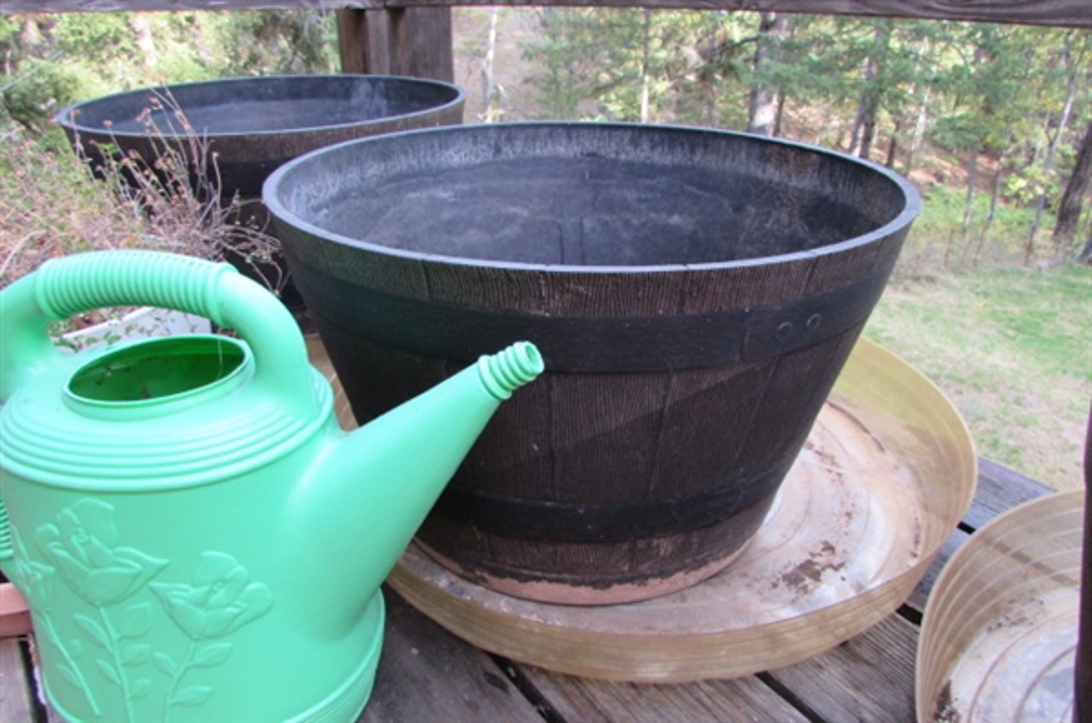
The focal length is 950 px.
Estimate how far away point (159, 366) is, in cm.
62.9
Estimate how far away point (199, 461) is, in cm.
52.5
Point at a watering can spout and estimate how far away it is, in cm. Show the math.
Position in the image: (408, 461)
Edges: (323, 549), (523, 343)
Size in pixels = sqrt((523 - 323)^2 + (549 - 343)^2) = 287 px
Physical size: about 17.4 cm
Distance = focal length * physical size / size in pixels = 950 * 17.4 / 287 = 57.6 cm
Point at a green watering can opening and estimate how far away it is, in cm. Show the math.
Position in the image: (159, 370)
Edges: (68, 386), (248, 356)
Size in pixels = sqrt((248 - 68)^2 + (386 - 356)^2) = 182 px
Physical size: about 12.1 cm
Distance = focal length * physical size / size in pixels = 950 * 12.1 / 182 = 63.2 cm
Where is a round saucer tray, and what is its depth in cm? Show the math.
Position in the image: (781, 565)
Edges: (481, 647), (972, 461)
Size in pixels = sqrt((972 - 481)^2 + (647 - 461)^2) = 525 px
Physical size: about 42.4 cm
Distance = focal length * physical size / size in pixels = 950 * 42.4 / 525 = 76.7 cm
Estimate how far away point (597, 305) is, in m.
0.577
